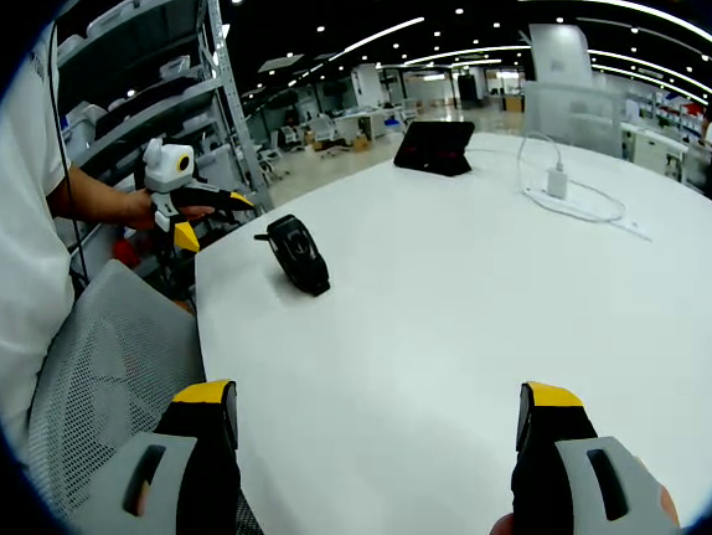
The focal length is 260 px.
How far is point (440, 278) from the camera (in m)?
0.293
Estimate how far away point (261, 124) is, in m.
4.925
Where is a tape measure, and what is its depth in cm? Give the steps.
Location: (298, 256)
Edge pixels: (271, 222), (328, 290)
Size in pixels = sqrt((328 - 271)**2 + (290 - 222)**2) = 89 px
Actual size ~ 10.8 cm
Distance = focal length * actual size / size in pixels = 260 * 10.8 / 89 = 31.6 cm
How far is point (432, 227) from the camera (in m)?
0.388
